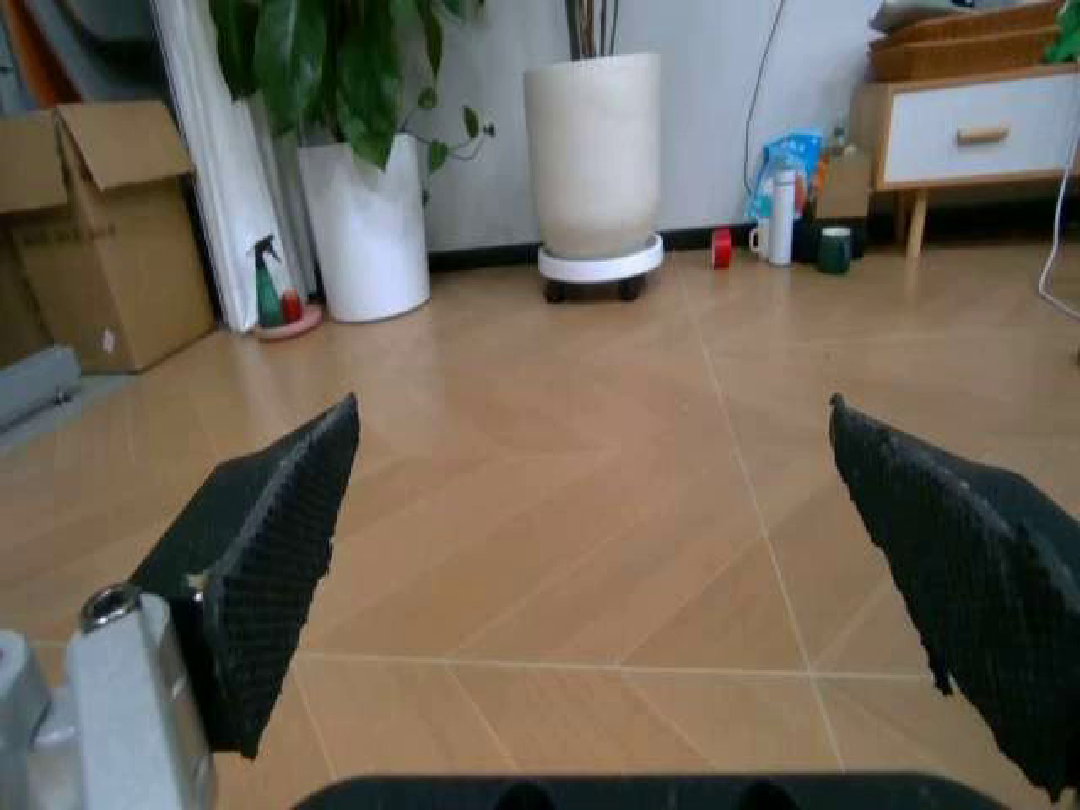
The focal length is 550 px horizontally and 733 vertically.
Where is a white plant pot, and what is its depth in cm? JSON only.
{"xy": [365, 210], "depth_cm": 166.8}
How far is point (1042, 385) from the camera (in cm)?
100.6
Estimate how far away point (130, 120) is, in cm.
155.7
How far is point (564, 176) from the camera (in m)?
1.546
